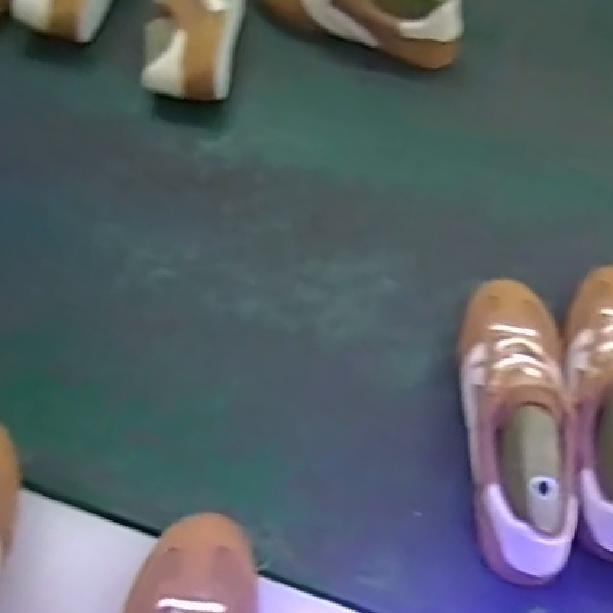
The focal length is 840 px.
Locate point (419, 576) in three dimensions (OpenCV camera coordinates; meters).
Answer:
(0.082, 0.195, 0.604)

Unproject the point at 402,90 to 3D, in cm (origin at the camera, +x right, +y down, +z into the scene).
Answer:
(10.3, -23.3, 90.0)

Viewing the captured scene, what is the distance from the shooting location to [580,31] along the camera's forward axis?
0.932 m

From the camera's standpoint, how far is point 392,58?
92.6 cm

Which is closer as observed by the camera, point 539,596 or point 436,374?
point 539,596

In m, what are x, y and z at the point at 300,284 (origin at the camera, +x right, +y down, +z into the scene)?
(-0.005, -0.020, 0.767)

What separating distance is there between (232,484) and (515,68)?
1.820ft

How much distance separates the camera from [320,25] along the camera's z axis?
0.936 metres

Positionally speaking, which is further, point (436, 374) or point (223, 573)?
point (436, 374)

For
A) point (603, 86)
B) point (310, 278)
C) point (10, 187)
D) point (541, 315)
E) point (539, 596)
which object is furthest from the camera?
point (10, 187)

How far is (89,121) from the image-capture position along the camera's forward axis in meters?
0.959

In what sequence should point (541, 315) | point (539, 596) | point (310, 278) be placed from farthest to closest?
point (310, 278) → point (541, 315) → point (539, 596)

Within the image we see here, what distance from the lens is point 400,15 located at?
883 millimetres

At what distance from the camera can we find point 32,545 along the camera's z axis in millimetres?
580

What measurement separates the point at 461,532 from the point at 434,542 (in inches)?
0.92

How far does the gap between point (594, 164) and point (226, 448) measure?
45.9 cm

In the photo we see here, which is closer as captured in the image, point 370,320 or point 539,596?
point 539,596

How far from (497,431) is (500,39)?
521 mm

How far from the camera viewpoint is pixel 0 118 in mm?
995

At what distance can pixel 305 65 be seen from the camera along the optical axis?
0.929m

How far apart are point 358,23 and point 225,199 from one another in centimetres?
25.7

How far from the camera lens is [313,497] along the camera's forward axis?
0.650 m

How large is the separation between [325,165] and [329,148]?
2.3 cm
